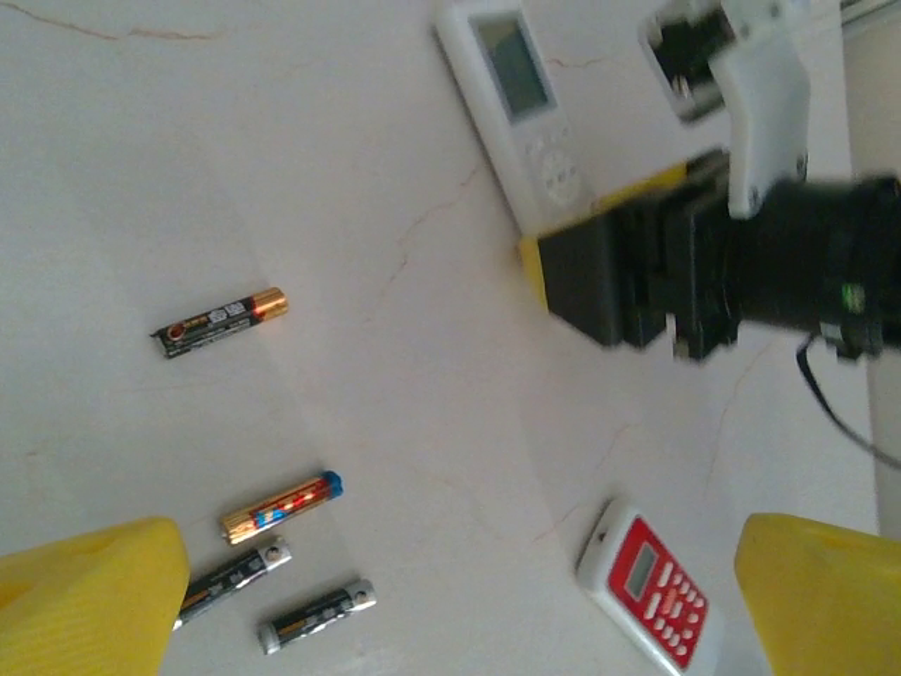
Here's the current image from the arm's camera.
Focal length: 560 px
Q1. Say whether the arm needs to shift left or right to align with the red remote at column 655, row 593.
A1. right

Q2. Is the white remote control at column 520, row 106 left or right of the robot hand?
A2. right

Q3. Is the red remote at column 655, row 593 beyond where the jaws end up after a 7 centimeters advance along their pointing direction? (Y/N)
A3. Y

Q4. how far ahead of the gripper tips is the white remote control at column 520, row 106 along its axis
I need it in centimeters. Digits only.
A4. 22

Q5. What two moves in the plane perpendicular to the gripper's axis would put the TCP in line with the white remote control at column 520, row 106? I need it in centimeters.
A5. 3 to the right / 6 up

